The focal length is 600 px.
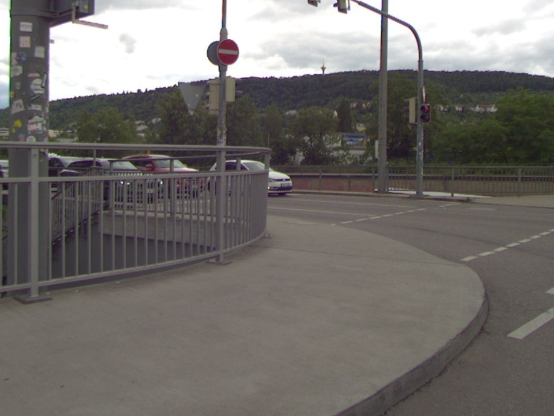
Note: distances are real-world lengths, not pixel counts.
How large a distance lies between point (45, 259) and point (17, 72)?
1308 centimetres

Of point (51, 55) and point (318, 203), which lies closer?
point (51, 55)

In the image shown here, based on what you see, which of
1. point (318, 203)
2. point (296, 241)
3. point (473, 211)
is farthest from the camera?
point (318, 203)

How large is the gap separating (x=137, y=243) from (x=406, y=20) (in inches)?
478

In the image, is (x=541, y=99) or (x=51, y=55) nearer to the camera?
(x=51, y=55)

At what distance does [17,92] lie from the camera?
5.15 m

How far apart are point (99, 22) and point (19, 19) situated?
71 centimetres

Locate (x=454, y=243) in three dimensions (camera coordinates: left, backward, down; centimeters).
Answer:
(-309, -1100, 57)

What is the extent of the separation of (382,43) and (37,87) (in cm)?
1906

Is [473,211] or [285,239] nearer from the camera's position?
[285,239]

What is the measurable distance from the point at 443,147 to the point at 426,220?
55.2m

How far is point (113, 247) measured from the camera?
1487cm

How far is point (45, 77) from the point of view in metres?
5.19

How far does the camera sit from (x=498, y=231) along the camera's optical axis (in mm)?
12416

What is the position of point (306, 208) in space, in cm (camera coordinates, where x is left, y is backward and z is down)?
(-80, -1717, 1)

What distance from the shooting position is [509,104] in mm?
64863

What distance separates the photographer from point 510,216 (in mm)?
16280

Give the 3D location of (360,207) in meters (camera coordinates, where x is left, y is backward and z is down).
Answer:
(-2.37, -17.68, -0.04)

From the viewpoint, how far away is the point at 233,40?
13.9m

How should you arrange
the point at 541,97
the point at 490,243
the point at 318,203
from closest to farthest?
the point at 490,243, the point at 318,203, the point at 541,97

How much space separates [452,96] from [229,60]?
67337 millimetres

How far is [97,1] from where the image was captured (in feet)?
16.5

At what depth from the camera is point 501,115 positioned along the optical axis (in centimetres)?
6529
